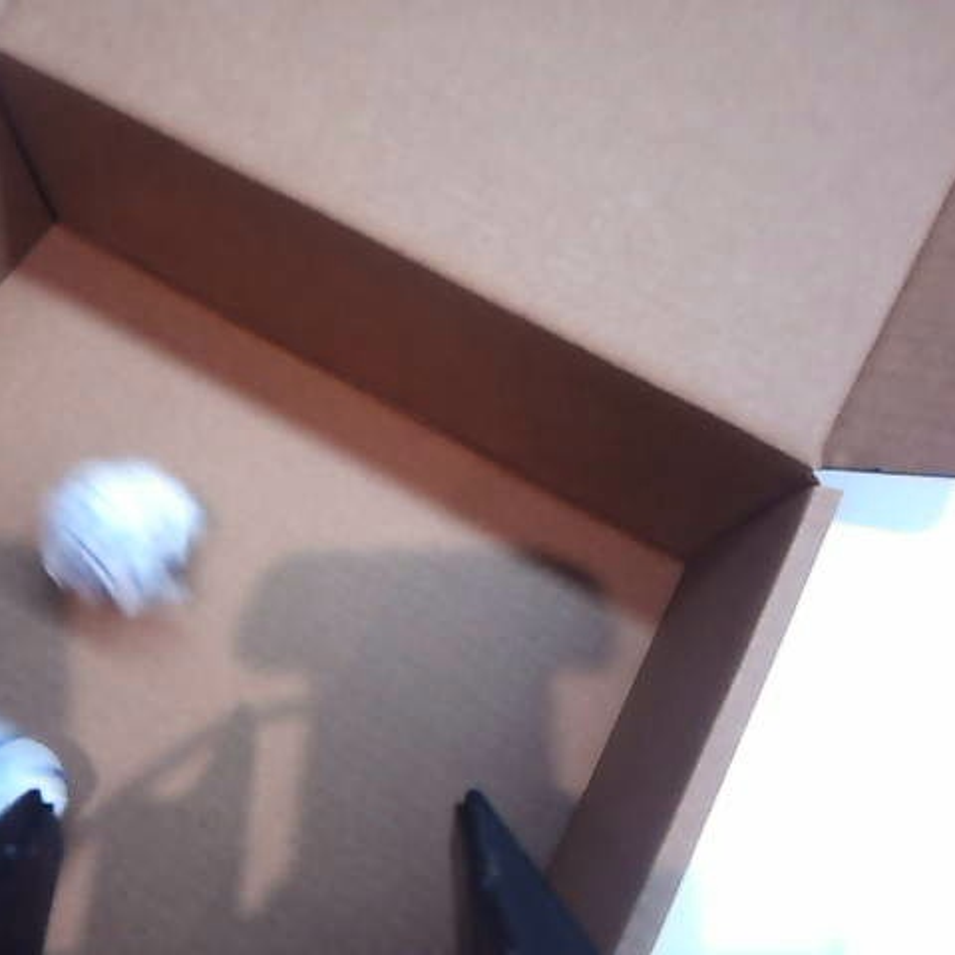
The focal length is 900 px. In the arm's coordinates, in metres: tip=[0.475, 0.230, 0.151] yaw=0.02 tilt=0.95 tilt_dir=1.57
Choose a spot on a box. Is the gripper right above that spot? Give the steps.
Box: at (500, 307)
Going straight down, the gripper lands at: (286, 842)
Gap right in the image ≈ 0.038 m
Gap up in the image ≈ 0.097 m
Image right, in the arm's axes = (cos(yaw), sin(yaw)) = (cos(0.02), sin(0.02)) = (1.000, 0.020)
Image up, in the arm's axes = (-sin(yaw), cos(yaw)) = (-0.020, 1.000)
Move = gap right × image right + gap up × image up = 0.038 × (1.000, 0.020) + 0.097 × (-0.020, 1.000) = (0.036, 0.098) m
Target = tip + move = (0.475, 0.230) + (0.036, 0.098) = (0.511, 0.328) m
Length of the move = √(0.036² + 0.098²) = 0.104 m
Lined up (within 0.02 m)? 0.104 ≥ 0.02, so no
